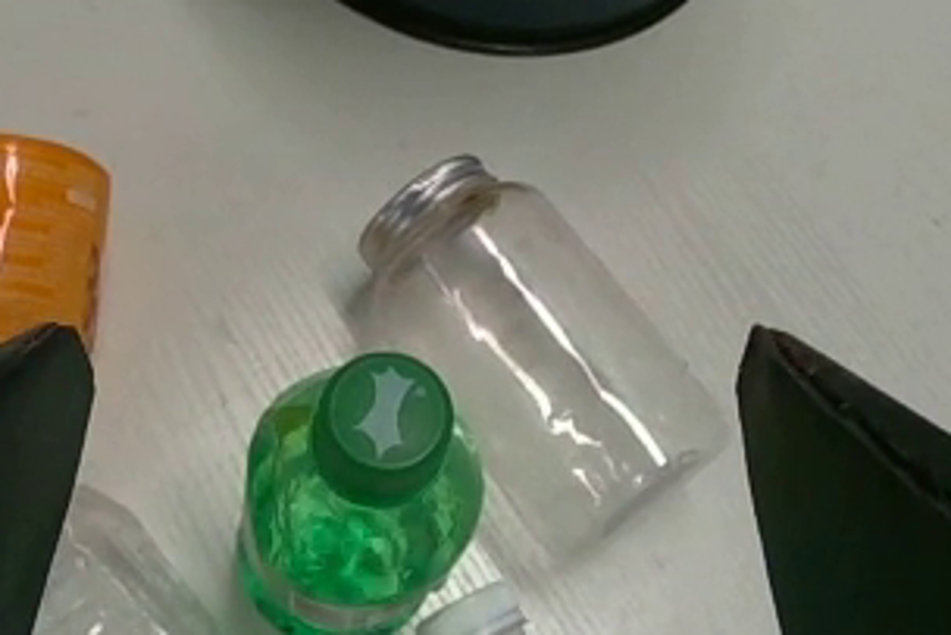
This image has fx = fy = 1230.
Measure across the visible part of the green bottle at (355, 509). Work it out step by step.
Real size ≈ 6.6 cm
Endpoints: (294, 386), (409, 616)
Apparent size = √((409 − 294)² + (616 − 386)²) = 257 px
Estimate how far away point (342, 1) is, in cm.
50.1
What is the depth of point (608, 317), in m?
0.402
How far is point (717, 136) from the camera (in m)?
0.505
